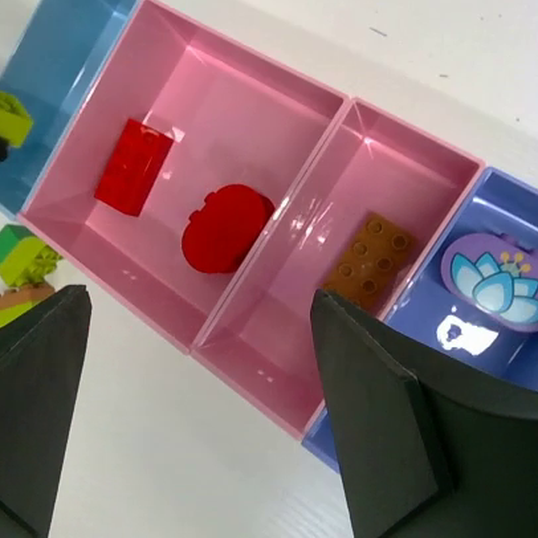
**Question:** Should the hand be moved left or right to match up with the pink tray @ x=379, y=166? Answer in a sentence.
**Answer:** From the hand's current position, the pink tray @ x=379, y=166 is to the right.

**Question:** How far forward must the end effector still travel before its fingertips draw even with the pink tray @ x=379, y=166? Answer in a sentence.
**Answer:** The remaining forward travel before the fingers are even with the pink tray @ x=379, y=166 is 16.3 centimeters.

